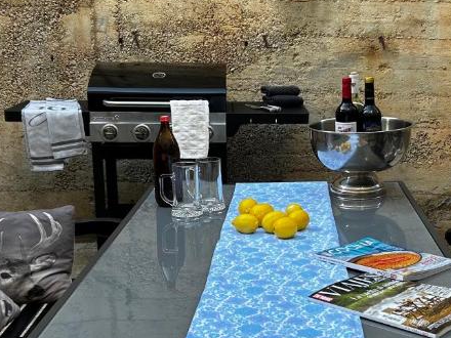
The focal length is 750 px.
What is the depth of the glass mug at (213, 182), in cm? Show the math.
Opposite edges: (208, 157), (214, 214)
Physical span: about 18.7 cm
Apparent span = sqrt((214 - 208)^2 + (214 - 157)^2) = 57 px
Depth = focal length * physical span / apparent span = 750 * 18.7 / 57 = 246.1 cm
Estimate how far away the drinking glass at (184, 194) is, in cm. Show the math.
Opposite edges: (182, 160), (182, 220)
Physical span: about 19.6 cm
Apparent span = 220 - 160 = 60 px
Depth = focal length * physical span / apparent span = 750 * 19.6 / 60 = 245.0 cm
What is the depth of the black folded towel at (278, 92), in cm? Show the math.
Opposite edges: (260, 92), (300, 89)
Physical span: about 20.7 cm
Apparent span = sqrt((300 - 260)^2 + (92 - 89)^2) = 40 px
Depth = focal length * physical span / apparent span = 750 * 20.7 / 40 = 388.1 cm
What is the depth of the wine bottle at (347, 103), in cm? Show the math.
Opposite edges: (347, 75), (347, 133)
Physical span: about 19.6 cm
Apparent span = 133 - 75 = 58 px
Depth = focal length * physical span / apparent span = 750 * 19.6 / 58 = 253.4 cm
